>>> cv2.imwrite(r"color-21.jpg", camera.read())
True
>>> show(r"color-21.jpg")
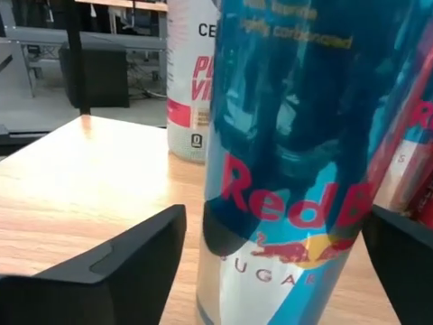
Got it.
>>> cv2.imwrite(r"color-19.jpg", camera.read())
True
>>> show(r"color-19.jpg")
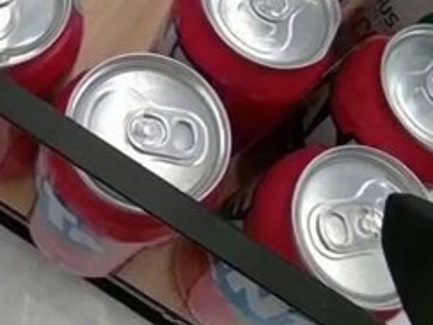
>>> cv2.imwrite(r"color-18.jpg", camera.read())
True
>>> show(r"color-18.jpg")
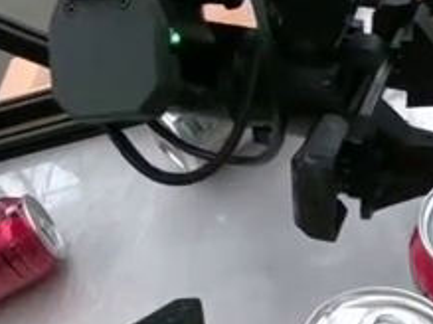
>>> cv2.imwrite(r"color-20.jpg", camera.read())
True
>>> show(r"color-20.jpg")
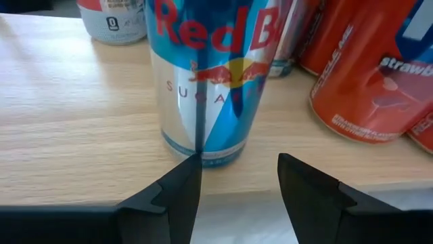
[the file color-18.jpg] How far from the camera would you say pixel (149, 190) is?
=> 0.538 m.
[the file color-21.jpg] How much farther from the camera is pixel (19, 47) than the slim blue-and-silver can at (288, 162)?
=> 2.425 m.
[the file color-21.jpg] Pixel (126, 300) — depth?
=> 0.067 m.
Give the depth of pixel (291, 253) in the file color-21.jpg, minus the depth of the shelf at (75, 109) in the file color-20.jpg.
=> -0.070 m.
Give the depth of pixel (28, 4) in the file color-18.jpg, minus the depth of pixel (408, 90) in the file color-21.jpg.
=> 2.948 m.
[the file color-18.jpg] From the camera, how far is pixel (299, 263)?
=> 0.426 m.
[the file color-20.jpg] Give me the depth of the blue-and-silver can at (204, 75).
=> 0.076 m.
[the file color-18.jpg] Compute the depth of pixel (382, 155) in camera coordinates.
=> 0.298 m.
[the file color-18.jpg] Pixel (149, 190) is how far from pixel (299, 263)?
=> 0.162 m.
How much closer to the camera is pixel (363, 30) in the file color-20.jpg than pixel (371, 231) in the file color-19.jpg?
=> 0.085 m.
